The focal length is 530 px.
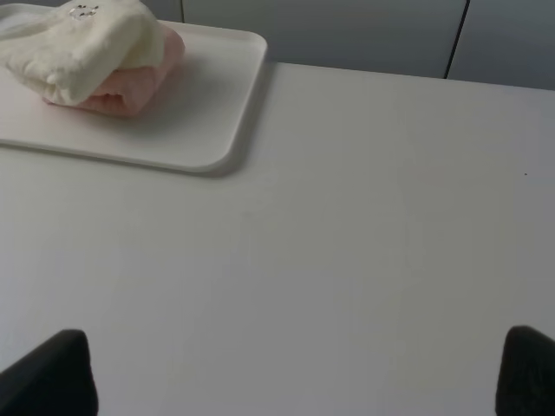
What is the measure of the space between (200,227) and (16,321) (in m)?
0.158

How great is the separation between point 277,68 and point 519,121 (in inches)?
10.82

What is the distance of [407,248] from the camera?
18.10 inches

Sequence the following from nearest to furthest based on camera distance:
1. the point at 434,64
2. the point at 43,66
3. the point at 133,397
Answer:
the point at 133,397
the point at 43,66
the point at 434,64

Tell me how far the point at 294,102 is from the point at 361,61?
8.44 inches

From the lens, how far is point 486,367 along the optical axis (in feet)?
1.291

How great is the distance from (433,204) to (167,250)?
0.245m

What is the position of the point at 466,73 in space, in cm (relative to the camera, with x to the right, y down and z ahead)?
(25.4, -18.6, 72.3)

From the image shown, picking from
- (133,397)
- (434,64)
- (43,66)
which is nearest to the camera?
(133,397)

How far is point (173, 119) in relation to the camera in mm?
559

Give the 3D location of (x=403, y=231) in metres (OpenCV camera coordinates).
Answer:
(0.110, 0.020, 0.471)

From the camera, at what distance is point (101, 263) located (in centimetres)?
43.4

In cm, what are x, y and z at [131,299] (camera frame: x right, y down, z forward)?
(-11.6, 7.0, 41.4)

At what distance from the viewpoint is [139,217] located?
1.529ft

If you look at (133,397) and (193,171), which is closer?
(133,397)

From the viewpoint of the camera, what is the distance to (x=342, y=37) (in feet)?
2.383

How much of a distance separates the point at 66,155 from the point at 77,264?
0.131 m

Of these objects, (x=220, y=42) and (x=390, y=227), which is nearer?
(x=390, y=227)

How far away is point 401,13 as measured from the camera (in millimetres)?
688

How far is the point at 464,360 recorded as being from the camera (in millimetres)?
396

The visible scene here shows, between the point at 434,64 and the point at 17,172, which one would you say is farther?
the point at 434,64

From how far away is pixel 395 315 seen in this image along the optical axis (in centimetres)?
41.7

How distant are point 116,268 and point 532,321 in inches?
13.15
